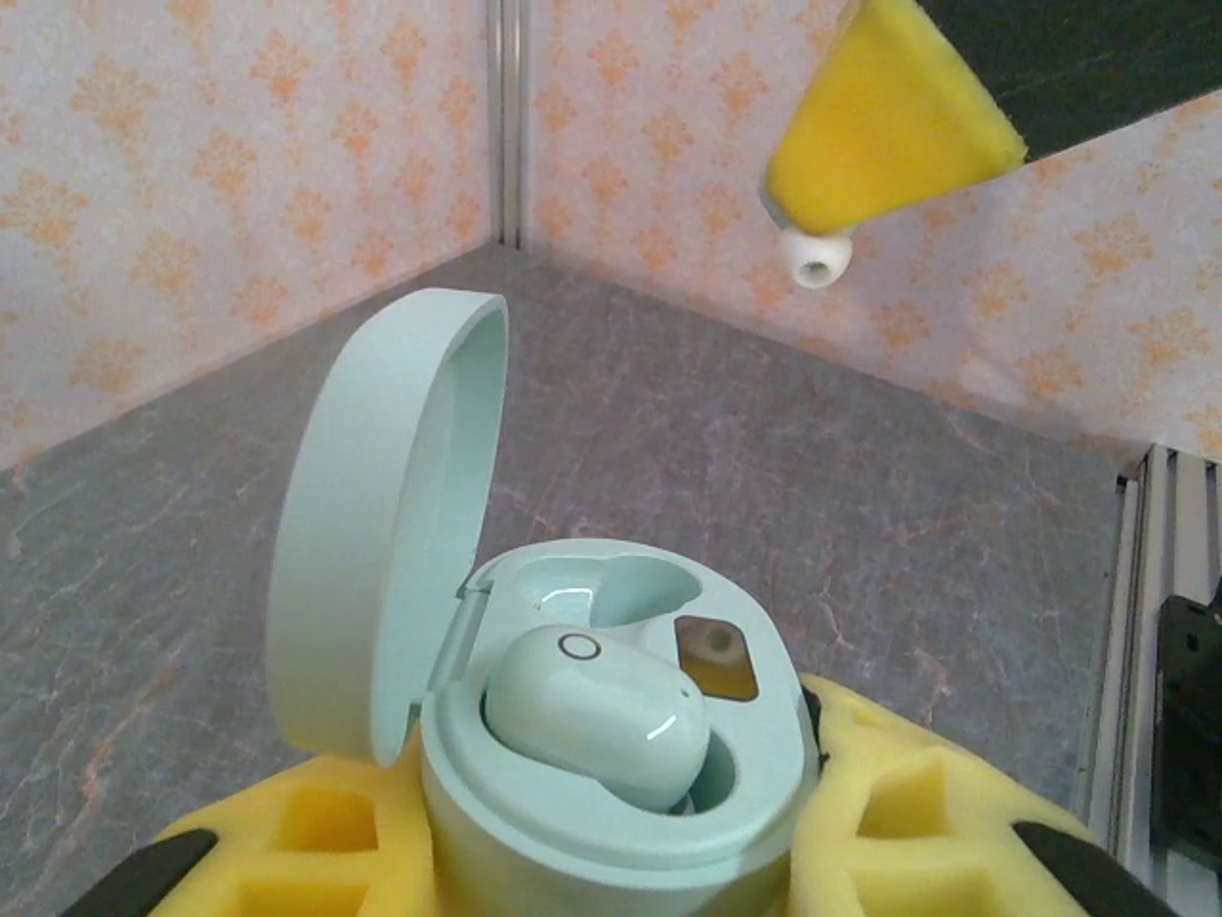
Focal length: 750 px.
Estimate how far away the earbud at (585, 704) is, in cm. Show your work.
True span ≈ 2.2 cm
Edge pixels: (497, 664), (702, 757)
Apparent span = √((702 − 497)² + (757 − 664)²) = 225 px
Distance from the camera = focal length × true span / apparent span = 750 × 2.2 / 225 = 7.3 cm
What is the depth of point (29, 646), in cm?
42.7
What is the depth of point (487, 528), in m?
0.530
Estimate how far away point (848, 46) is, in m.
0.110
